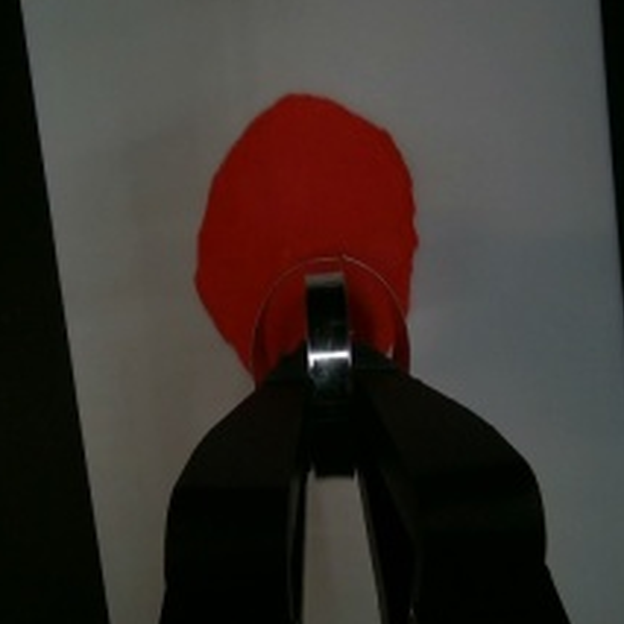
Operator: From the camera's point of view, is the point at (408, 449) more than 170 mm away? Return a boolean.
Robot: False
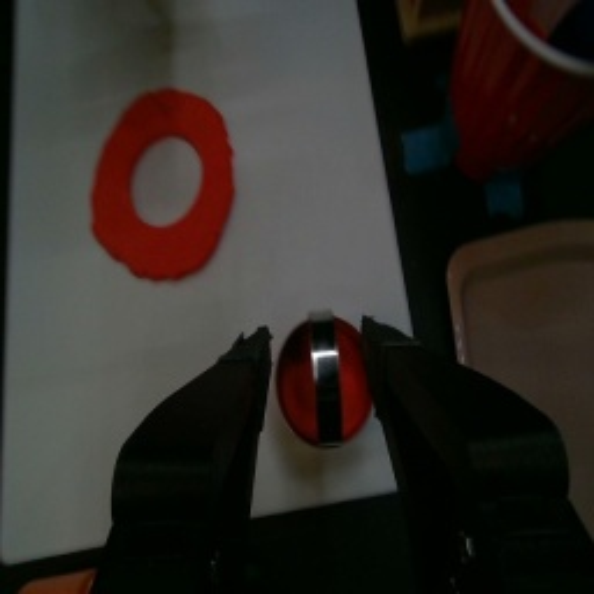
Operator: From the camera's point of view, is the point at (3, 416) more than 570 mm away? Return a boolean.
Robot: False
